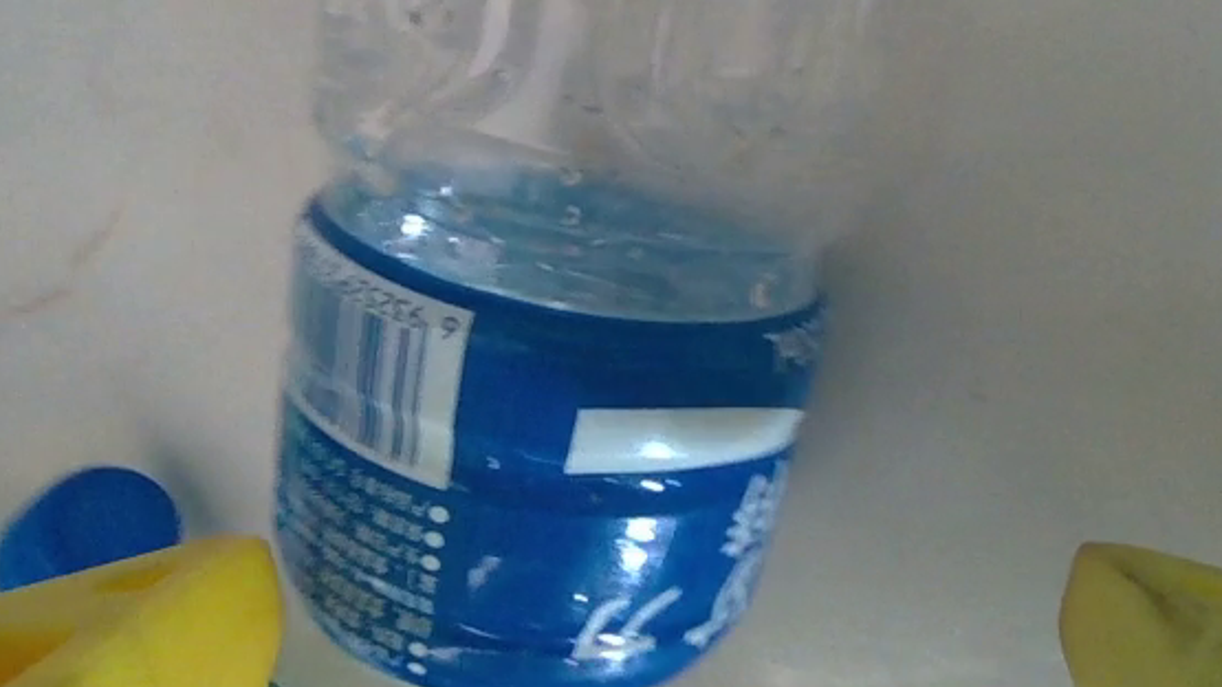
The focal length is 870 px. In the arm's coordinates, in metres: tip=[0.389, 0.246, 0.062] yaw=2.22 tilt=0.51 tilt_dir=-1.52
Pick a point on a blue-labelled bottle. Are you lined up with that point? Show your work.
Blue-labelled bottle: at (555, 408)
Where the gripper would land: (793, 445)
Gap right in the picture ≈ -0.007 m
Gap up in the picture ≈ 0.023 m
Picture right, in the arm's axes = (cos(yaw), sin(yaw)) = (cos(2.22), sin(2.22)) = (-0.605, 0.797)
Picture up, in the arm's axes = (-sin(yaw), cos(yaw)) = (-0.797, -0.605)
Move = gap right × picture right + gap up × picture up = -0.007 × (-0.605, 0.797) + 0.023 × (-0.797, -0.605) = (-0.014, -0.019) m
New position = tip + move = (0.389, 0.246) + (-0.014, -0.019) = (0.375, 0.227) m
Length of the move = √((-0.014)² + (-0.019)²) = 0.024 m
Lined up (within 0.02 m)? 0.024 ≥ 0.02, so no
